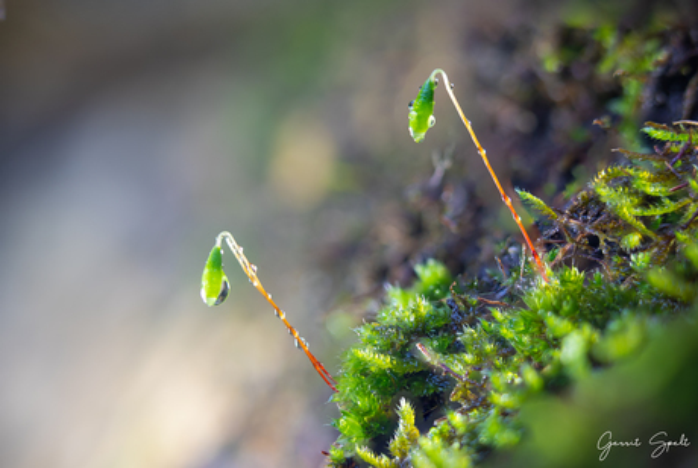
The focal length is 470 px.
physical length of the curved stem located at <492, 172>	1.2 centimetres
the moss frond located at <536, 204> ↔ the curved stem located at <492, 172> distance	0.3 centimetres
